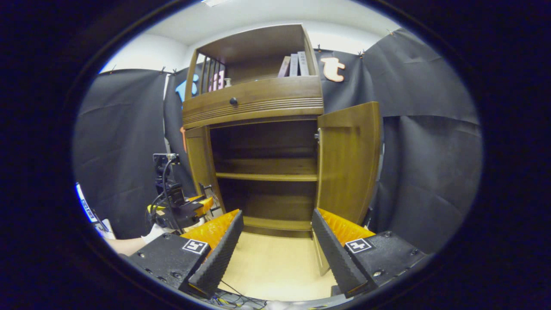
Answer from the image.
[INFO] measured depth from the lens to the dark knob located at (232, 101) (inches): 15.0
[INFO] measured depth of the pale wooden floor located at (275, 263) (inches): 15.5
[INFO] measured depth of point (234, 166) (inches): 24.6
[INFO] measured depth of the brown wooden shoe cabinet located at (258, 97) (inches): 14.7
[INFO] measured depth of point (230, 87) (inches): 14.9
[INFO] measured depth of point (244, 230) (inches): 23.8
